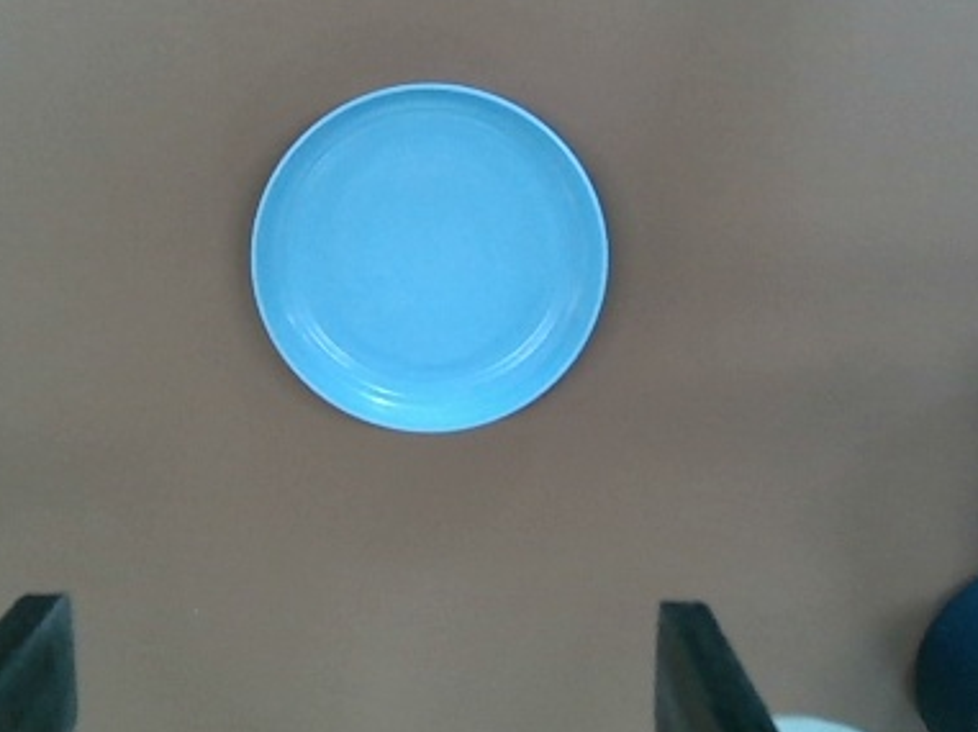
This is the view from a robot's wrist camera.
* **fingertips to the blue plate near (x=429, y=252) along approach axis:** 41.8 centimetres
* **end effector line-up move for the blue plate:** 0.9 centimetres to the right, 1.8 centimetres up
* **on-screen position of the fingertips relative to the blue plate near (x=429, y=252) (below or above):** below
